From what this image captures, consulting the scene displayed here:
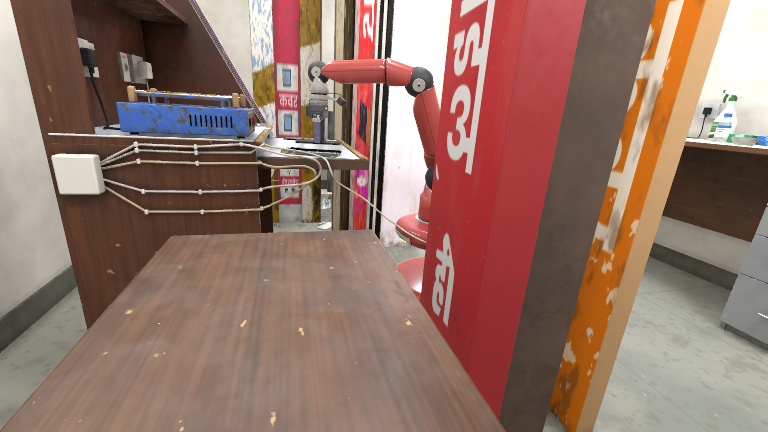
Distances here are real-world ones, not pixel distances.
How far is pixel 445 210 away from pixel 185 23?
113.6cm

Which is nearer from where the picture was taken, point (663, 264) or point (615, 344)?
point (615, 344)

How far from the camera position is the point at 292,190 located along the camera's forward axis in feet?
8.206

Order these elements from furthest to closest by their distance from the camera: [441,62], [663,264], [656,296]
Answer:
[441,62] → [663,264] → [656,296]

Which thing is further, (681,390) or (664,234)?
(664,234)

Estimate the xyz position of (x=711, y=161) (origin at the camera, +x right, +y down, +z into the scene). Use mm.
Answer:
(1898, -316, 1971)

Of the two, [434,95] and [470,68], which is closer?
[470,68]

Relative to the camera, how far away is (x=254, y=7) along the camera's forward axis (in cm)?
208.4

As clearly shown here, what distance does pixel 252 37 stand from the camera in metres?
2.129

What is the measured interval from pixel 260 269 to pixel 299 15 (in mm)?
2160

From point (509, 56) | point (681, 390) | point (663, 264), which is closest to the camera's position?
point (509, 56)

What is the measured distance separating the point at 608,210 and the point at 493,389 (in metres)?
0.514

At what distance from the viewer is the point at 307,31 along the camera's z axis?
7.176 feet

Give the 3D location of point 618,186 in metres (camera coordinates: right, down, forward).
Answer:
(0.562, -0.071, 0.816)

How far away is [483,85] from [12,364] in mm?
1626

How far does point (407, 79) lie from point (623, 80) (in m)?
0.644

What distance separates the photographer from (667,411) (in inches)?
42.36

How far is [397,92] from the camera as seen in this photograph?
1930mm

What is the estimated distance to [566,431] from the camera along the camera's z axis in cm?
98.4

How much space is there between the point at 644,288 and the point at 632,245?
1429mm

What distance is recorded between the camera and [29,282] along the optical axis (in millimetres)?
1289

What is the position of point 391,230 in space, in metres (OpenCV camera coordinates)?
(0.048, 0.093, 2.185)

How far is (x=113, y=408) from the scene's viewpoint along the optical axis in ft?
0.875
